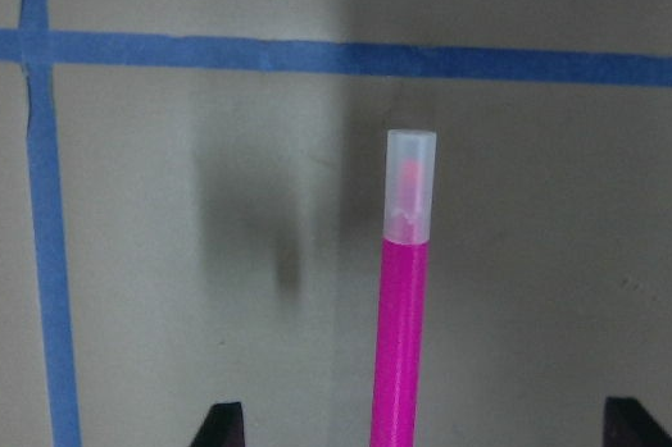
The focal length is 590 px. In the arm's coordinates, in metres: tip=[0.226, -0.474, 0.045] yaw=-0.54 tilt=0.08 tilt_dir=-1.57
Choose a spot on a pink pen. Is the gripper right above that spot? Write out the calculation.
Pink pen: pixel (412, 147)
Where the gripper would land: (405, 343)
Offset right in the image ≈ 0.003 m
Offset up in the image ≈ 0.068 m
Image right, in the arm's axes = (cos(yaw), sin(yaw)) = (cos(-0.54), sin(-0.54)) = (0.858, -0.514)
Image up, in the arm's axes = (-sin(yaw), cos(yaw)) = (0.514, 0.858)
Move = offset right * image right + offset up * image up = 0.003 * (0.858, -0.514) + 0.068 * (0.514, 0.858) = (0.038, 0.057) m
Target = tip + move = (0.226, -0.474) + (0.038, 0.057) = (0.264, -0.417) m
Distance to move = sqrt(0.038^2 + 0.057^2) = 0.069 m
Lined up (within 0.02 m)? 0.069 >= 0.02, so no
